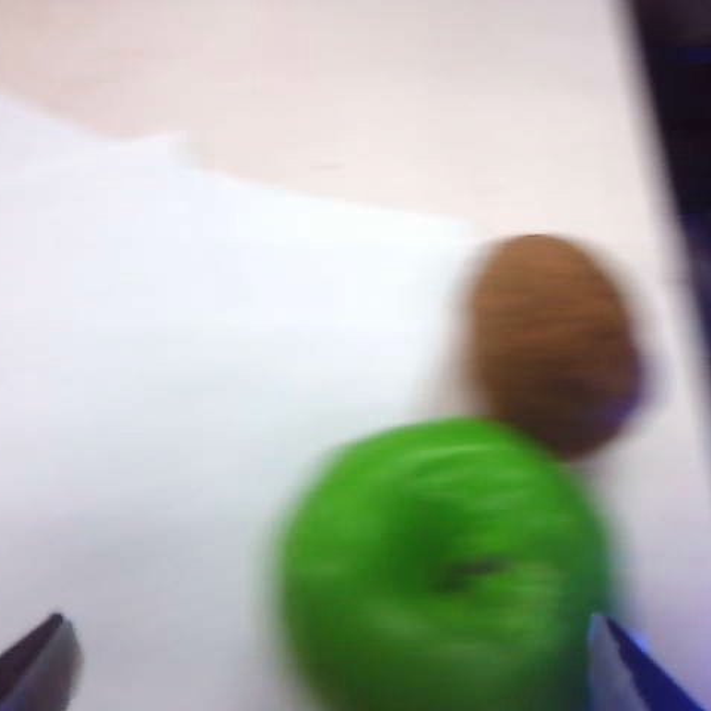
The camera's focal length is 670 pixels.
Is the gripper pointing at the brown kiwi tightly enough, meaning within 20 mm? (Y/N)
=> N
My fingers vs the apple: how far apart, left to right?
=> right 19 mm
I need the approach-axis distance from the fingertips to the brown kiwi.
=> 82 mm
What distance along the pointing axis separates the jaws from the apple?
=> 34 mm
